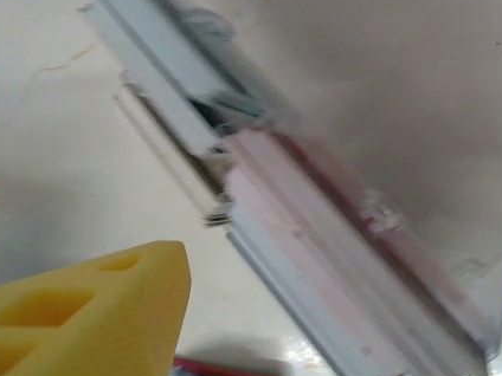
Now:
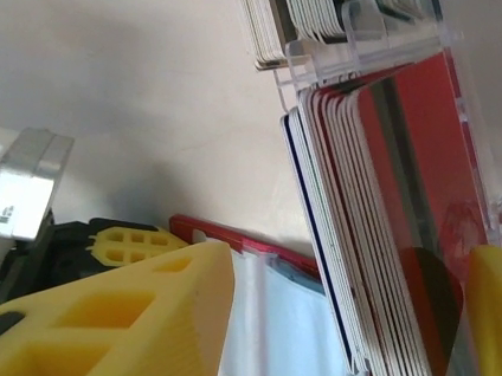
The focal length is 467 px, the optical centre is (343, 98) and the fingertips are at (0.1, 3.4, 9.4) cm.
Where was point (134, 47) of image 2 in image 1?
[55, 204]
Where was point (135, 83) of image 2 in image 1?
[55, 234]
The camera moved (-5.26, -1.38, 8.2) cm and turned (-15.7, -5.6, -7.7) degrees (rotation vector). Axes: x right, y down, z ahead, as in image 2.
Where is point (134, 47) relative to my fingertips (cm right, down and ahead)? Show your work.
In image 1: (55, 204)
Lens distortion: small, but the parallax is too slight for a reliable depth
Estimated depth ≈ 28.3 cm
Right of the camera = (x − centre x) × depth / focal length = (134 − 343) × 28.3 / 467 = -12.7 cm
Down from the camera = (y − centre y) × depth / focal length = (47 − 98) × 28.3 / 467 = -3.1 cm
From the fingertips = (right, down, depth) − fingertips = (-12.7, -3.1, 28.3) − (0.1, 3.4, 9.4) = (-12.8, -6.5, 18.9) cm
Between the fingers? no
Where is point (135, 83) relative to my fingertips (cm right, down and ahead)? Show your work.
In image 1: (55, 234)
Lens distortion: small, but the parallax is too slight for a reliable depth
Estimated depth ≈ 28.9 cm
Right of the camera = (x − centre x) × depth / focal length = (135 − 343) × 28.9 / 467 = -12.9 cm
Down from the camera = (y − centre y) × depth / focal length = (83 − 98) × 28.9 / 467 = -0.9 cm
From the fingertips = (right, down, depth) − fingertips = (-12.9, -0.9, 28.9) − (0.1, 3.4, 9.4) = (-13.0, -4.3, 19.5) cm
Between the fingers? no
